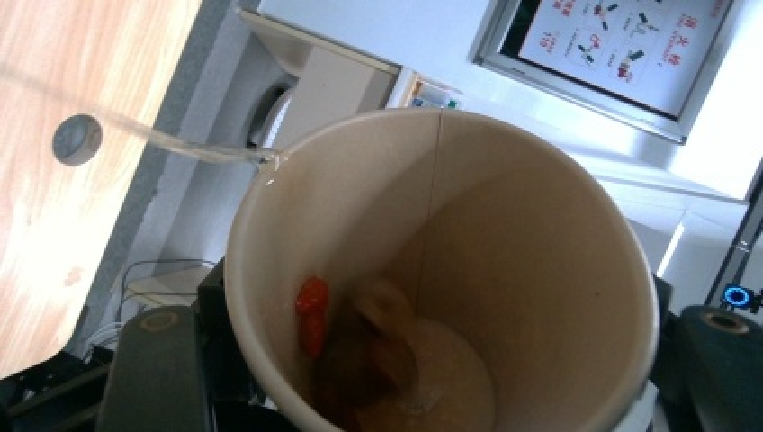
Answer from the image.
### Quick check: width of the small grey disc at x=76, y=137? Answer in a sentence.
In reality, the small grey disc at x=76, y=137 is 4.2 cm wide.

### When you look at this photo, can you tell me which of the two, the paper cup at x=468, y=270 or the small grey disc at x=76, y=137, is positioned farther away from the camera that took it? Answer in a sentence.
Of the paper cup at x=468, y=270 and the small grey disc at x=76, y=137, the one sitting further away is the small grey disc.

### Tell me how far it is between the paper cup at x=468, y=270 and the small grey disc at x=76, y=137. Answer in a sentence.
The segment joining the paper cup at x=468, y=270 and the small grey disc at x=76, y=137 has a length of 39.0 cm.

